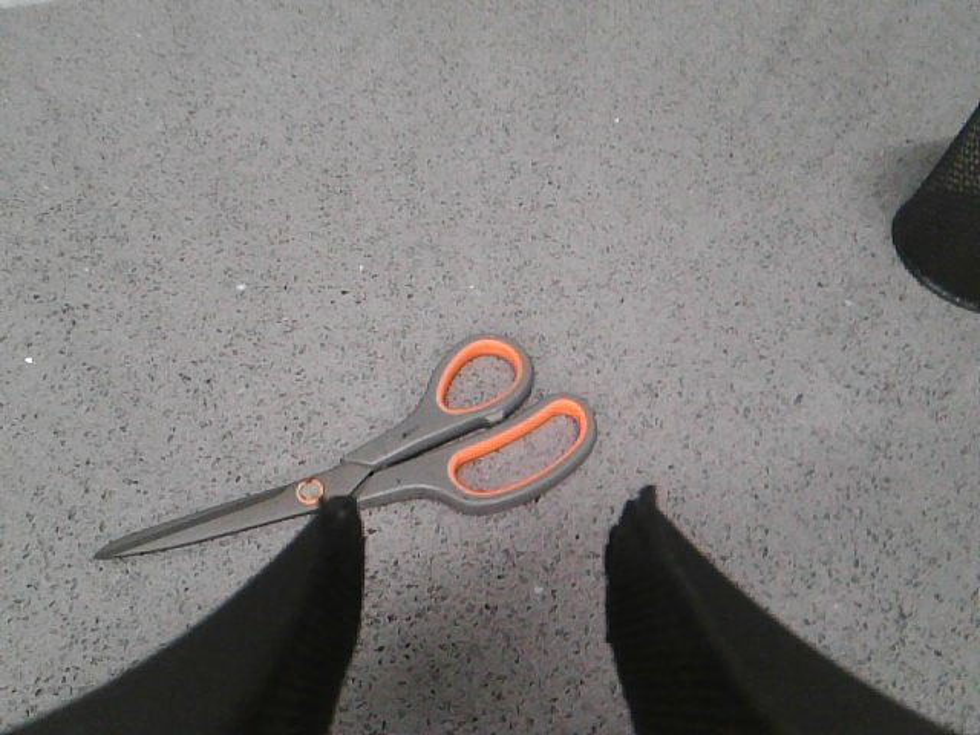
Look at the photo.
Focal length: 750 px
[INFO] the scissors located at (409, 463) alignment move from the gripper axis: left by 0.031 meters and down by 0.085 meters
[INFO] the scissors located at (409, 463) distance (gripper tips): 0.196 meters
